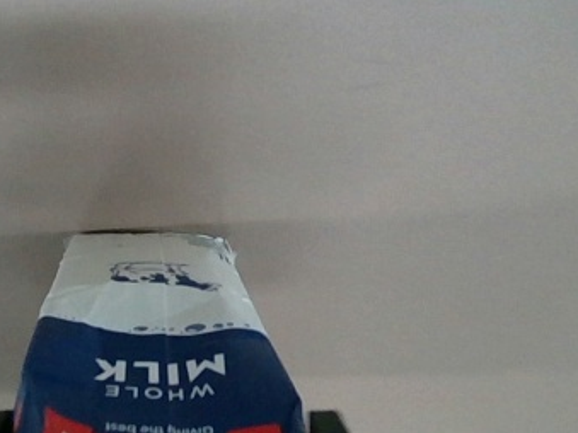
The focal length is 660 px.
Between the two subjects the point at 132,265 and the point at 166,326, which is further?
the point at 132,265

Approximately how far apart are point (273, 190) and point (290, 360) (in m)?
0.089

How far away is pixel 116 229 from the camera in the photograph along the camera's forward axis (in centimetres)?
28.9

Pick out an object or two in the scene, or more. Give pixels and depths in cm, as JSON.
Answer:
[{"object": "carton", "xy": [157, 420], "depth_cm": 12.6}]

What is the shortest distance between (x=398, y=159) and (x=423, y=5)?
0.213 ft

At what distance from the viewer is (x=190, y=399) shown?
0.133 meters

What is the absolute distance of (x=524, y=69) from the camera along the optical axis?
0.946 ft

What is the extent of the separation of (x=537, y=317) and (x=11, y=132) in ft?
0.853

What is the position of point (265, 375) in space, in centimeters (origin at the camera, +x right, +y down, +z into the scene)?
(-0.5, 3.4, 14.5)

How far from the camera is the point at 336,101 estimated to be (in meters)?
0.282

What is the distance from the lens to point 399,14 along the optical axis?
0.272 metres

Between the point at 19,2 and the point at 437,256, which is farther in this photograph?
the point at 437,256

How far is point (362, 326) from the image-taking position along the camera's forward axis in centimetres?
32.4

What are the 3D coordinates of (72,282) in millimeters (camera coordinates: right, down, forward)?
(-60, 18, 179)

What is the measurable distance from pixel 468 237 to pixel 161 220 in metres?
0.140

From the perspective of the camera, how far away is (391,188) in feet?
0.985

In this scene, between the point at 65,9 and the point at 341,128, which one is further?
the point at 341,128

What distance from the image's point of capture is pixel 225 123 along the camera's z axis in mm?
278
